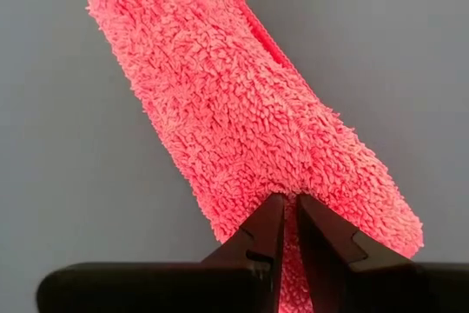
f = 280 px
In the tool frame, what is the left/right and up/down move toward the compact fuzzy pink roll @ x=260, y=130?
Move the gripper 11 millimeters to the left and 27 millimeters up.
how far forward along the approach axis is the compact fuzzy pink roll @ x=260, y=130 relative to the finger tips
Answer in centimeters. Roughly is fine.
1 centimeter or so.
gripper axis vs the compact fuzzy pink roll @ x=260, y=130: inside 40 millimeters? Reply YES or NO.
YES
